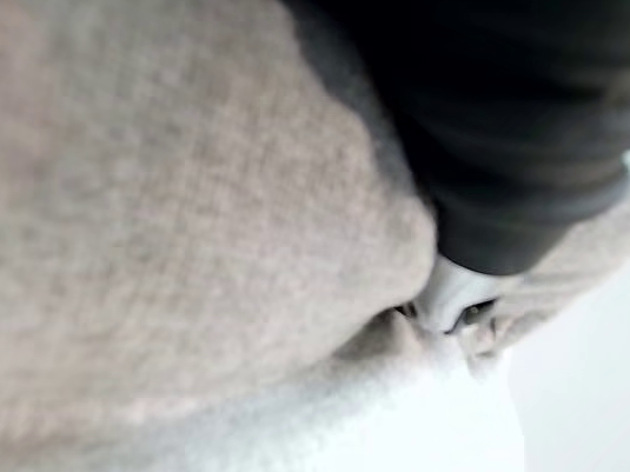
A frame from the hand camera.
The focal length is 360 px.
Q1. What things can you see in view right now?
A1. I can see a large piece of grey-beige fabric, part of a black and grey gripper, and a bright white surface.

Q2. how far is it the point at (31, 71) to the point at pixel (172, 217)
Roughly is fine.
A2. 0.03 metres

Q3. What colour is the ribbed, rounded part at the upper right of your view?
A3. Black

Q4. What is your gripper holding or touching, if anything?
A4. It is pressed against a soft, grey-beige fabric item and seems to be gripping it.

